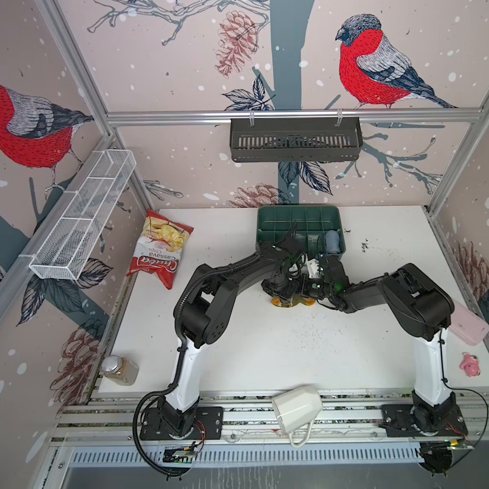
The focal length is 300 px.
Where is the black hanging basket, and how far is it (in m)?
(251, 142), 0.947 m
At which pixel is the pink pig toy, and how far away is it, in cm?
(470, 364), 81.9 cm
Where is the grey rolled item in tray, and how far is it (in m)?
(332, 238), 1.040 m
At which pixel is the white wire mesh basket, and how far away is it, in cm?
(62, 253), 70.6 cm
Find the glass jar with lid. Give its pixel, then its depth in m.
(123, 371), 0.762 m
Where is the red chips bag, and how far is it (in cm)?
(162, 239), 105.2 cm
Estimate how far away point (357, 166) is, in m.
1.129
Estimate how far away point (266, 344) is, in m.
0.878
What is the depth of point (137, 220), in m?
1.175
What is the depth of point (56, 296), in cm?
75.6
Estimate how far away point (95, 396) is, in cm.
81.1
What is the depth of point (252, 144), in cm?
94.6
